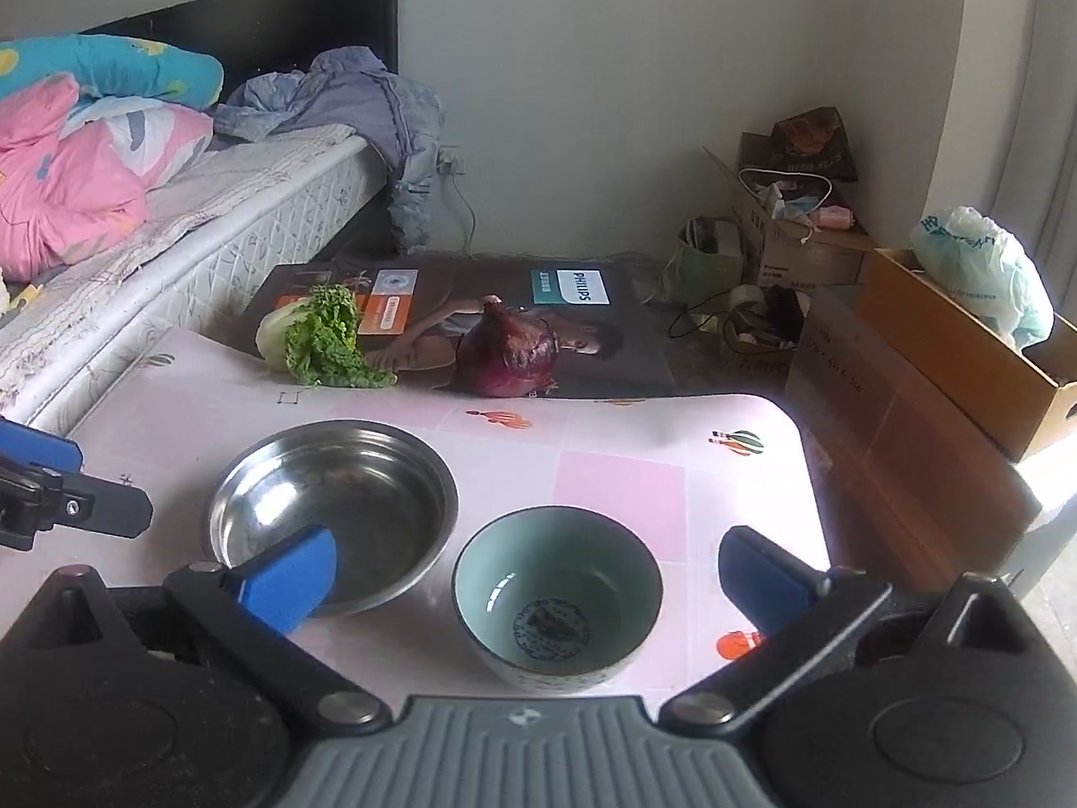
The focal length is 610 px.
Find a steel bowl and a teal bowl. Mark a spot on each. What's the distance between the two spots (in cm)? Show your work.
Steel bowl: at (365, 482), depth ≈ 42.0 cm
Teal bowl: at (558, 591), depth ≈ 36.4 cm
Difference across the image ≈ 14.7 cm
Depth difference = 42.0 − 36.4 = 5.6 cm
Distance = √(difference across the image² + depth difference²) = √(14.7² + 5.6²) = 15.7 cm
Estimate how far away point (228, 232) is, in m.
0.87
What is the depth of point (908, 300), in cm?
76.0
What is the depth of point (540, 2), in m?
1.48
